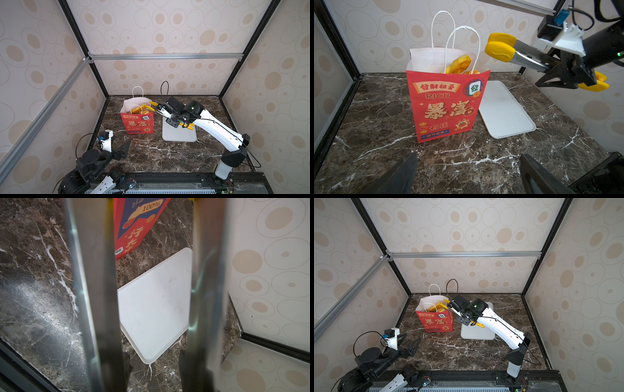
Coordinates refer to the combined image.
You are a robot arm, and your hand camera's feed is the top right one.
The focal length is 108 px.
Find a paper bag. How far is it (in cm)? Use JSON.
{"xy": [446, 107], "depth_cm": 33.2}
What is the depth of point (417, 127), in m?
0.33
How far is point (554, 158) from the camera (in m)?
0.46
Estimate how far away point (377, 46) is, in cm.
55.0
